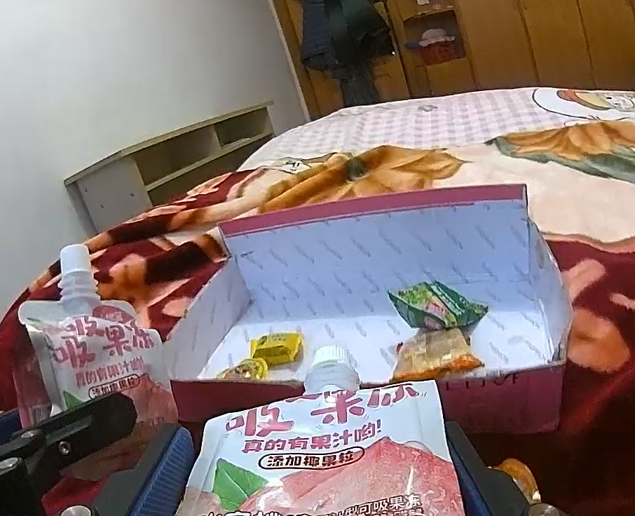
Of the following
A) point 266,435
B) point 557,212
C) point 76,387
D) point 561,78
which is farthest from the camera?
point 561,78

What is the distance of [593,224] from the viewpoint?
398 mm

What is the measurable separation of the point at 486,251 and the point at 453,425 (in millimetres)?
261

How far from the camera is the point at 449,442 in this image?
95 millimetres

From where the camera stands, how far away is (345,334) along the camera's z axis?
1.110 ft

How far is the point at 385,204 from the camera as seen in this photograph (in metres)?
0.342

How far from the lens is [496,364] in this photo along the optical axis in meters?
0.259

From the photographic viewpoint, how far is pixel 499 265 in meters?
0.337

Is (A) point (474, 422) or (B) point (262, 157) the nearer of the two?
(A) point (474, 422)

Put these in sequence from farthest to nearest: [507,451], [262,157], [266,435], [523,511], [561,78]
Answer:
[561,78] > [262,157] > [507,451] > [266,435] > [523,511]

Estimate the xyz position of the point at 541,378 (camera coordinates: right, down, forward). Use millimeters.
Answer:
(111, 56, 187)

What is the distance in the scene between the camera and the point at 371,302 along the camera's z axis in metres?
0.370

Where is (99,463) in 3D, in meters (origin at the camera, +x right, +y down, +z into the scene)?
(-0.089, 0.080, 0.143)

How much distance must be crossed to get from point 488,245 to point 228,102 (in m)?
2.557

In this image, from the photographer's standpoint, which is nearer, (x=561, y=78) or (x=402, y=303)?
(x=402, y=303)

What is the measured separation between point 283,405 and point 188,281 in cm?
42.8

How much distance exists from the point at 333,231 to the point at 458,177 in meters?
0.328

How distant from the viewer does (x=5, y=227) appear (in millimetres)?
1265

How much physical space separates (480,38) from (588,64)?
0.721 metres

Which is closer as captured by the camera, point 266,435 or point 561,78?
point 266,435

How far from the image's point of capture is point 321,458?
9.5cm

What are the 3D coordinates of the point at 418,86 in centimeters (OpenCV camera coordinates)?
(76.6, -133.1, 306.8)

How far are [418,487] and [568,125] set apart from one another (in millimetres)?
767
